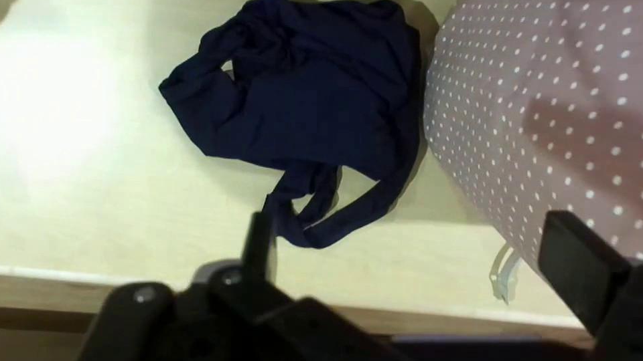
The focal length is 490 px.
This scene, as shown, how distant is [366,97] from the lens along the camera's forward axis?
1.766 feet

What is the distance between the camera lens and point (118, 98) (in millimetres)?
606

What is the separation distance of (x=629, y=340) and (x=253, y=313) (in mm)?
70

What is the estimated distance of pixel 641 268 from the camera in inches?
4.76

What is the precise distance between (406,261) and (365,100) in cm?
24.4

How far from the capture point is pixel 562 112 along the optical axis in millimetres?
307

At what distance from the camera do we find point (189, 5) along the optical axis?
580 millimetres

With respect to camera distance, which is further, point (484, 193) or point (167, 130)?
point (167, 130)

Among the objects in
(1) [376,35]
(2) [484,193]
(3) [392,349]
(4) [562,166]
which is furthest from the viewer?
(1) [376,35]

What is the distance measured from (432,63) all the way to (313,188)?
0.21 meters

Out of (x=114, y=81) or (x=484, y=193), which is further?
(x=114, y=81)

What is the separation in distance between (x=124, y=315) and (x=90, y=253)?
0.62 metres

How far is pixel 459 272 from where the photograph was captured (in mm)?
670

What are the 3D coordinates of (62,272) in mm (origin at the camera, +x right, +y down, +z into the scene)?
(-349, 124, 661)

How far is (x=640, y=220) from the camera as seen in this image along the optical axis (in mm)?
231

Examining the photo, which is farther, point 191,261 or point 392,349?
point 191,261

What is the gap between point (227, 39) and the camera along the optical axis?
56.9cm

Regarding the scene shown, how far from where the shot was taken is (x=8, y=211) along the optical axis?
0.64m

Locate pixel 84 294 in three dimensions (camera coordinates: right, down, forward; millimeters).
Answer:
(-569, 274, 1174)

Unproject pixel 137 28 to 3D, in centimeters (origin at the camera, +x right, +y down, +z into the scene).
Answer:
(-21.9, -18.2, 58.5)

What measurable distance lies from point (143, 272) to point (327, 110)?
1.114 feet

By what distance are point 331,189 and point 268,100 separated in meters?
0.14

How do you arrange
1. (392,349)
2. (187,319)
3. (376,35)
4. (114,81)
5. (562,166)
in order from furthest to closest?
(114,81)
(376,35)
(562,166)
(187,319)
(392,349)
